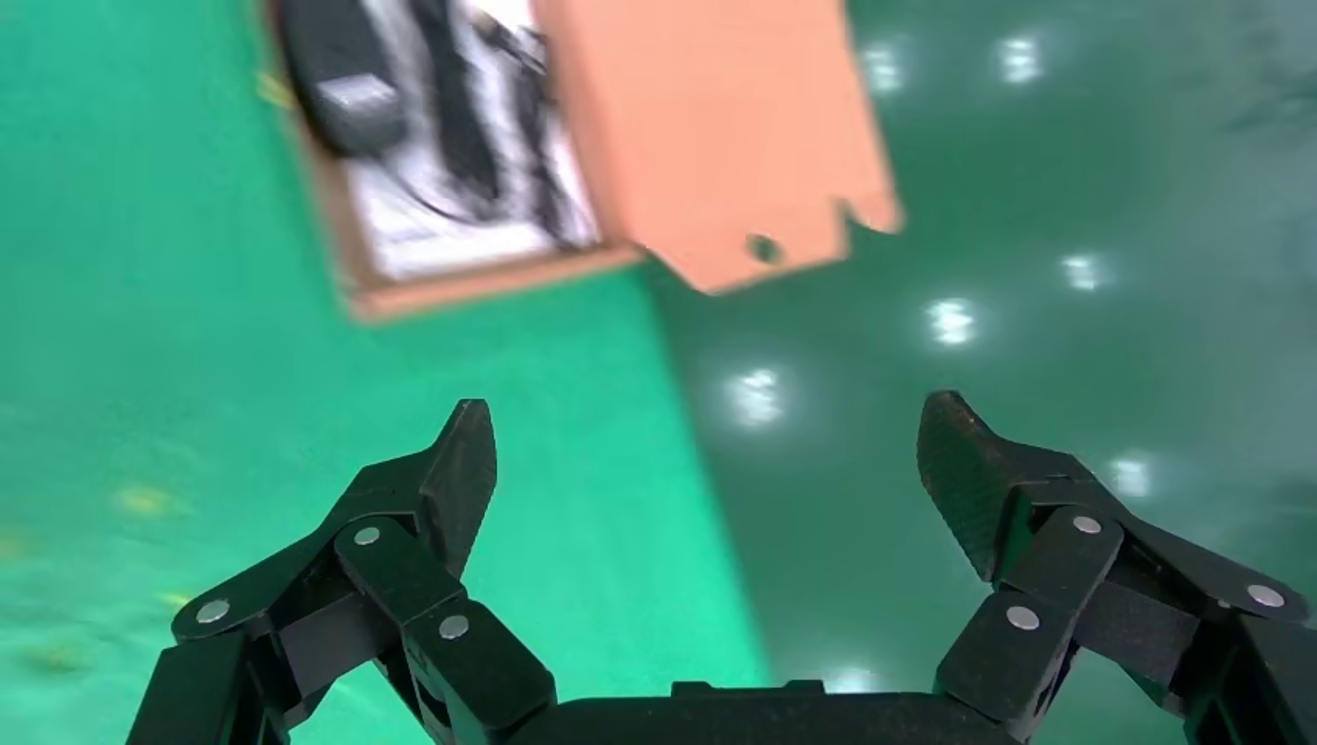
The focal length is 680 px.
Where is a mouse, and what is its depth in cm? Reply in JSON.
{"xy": [336, 58], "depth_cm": 39.0}
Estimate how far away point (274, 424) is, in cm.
37.6
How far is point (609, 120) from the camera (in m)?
0.439
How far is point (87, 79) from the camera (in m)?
0.346
